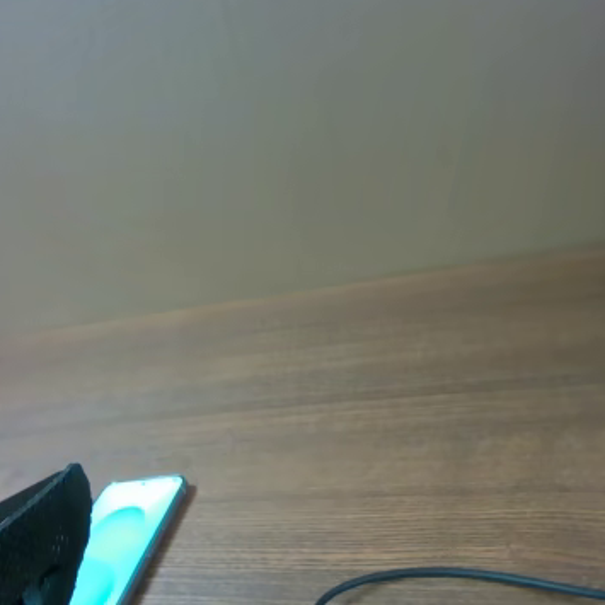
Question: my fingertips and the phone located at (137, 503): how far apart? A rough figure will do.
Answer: 34 centimetres

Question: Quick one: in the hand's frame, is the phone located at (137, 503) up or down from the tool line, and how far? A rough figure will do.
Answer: down by 22 centimetres

